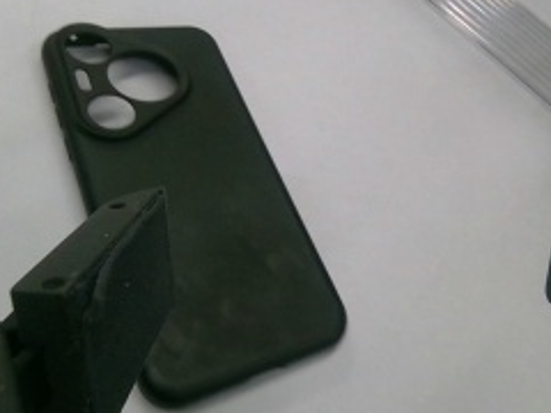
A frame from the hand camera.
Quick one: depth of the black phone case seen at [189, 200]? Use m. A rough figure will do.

About 0.19 m from the camera.

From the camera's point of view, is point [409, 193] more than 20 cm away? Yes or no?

yes

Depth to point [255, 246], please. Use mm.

Point [255, 246] sits about 191 mm away.

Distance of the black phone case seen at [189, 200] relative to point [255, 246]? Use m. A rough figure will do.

Estimated: 0.03 m.

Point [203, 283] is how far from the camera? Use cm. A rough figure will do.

About 18 cm.

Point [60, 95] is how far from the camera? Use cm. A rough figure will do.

It's roughly 20 cm from the lens.

